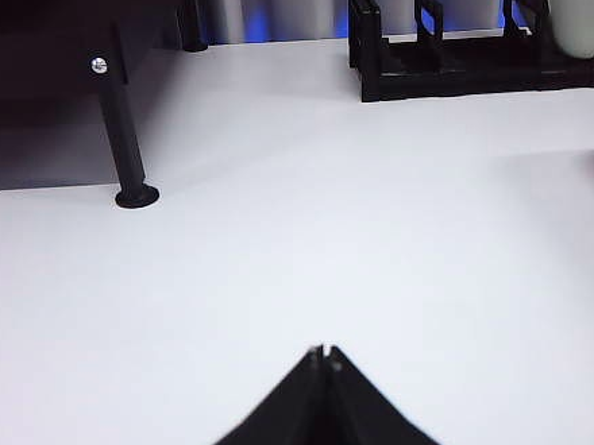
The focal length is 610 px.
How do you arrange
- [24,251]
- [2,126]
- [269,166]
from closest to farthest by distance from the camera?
[24,251] < [269,166] < [2,126]

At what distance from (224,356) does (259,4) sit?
0.574 metres

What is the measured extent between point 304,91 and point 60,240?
295mm

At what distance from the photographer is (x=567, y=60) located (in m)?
0.553

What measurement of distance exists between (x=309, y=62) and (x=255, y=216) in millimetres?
326

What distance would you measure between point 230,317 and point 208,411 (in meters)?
0.060

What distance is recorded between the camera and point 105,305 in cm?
32.1

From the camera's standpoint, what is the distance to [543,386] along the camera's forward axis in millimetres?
255

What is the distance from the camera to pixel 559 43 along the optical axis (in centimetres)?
54.2

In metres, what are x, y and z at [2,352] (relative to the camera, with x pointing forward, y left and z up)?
(0.295, 0.138, -0.062)

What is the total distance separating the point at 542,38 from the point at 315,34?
0.953 ft

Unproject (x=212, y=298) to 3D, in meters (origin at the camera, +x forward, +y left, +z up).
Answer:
(0.320, 0.044, -0.040)

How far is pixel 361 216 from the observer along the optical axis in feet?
1.263

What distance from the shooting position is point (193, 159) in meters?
0.471

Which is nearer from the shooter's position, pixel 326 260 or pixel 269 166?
pixel 326 260

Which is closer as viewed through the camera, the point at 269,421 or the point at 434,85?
the point at 269,421

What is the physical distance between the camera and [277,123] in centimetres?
52.5

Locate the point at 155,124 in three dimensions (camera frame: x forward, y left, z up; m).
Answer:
(0.536, 0.121, 0.084)

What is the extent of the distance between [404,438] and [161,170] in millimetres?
394

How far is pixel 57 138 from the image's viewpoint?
1.702 feet

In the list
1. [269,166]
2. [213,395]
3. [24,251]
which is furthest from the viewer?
[269,166]

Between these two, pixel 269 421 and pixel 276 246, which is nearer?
pixel 269 421

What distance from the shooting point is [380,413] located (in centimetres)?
9.6
